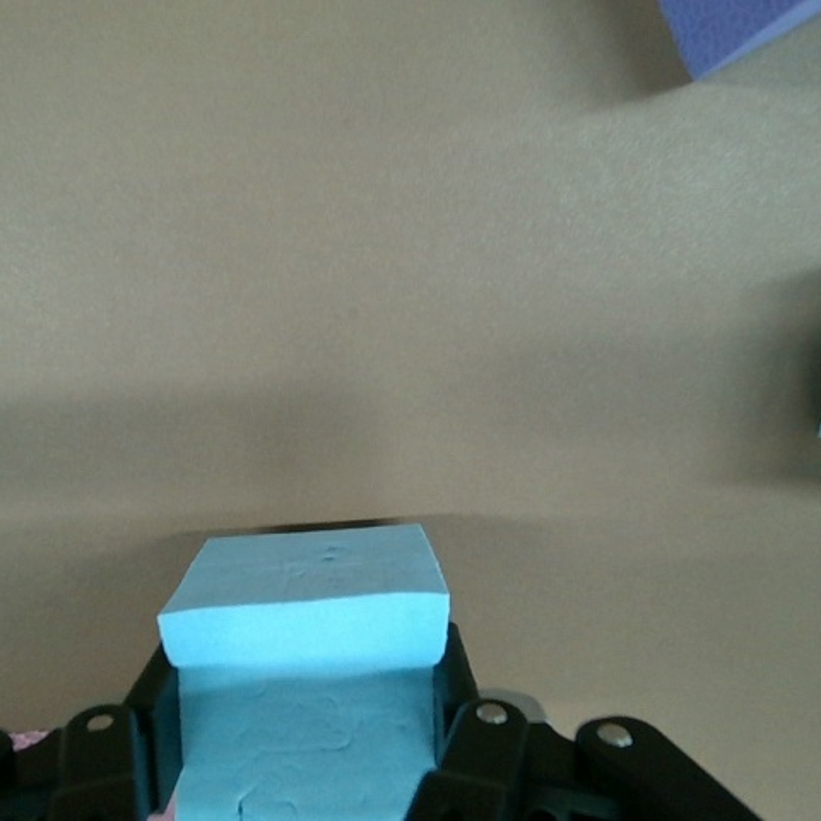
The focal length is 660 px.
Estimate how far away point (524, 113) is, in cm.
18.8
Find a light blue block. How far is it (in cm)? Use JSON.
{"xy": [305, 640], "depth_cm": 13.2}
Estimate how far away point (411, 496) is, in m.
0.204
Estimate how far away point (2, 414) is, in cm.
20.3
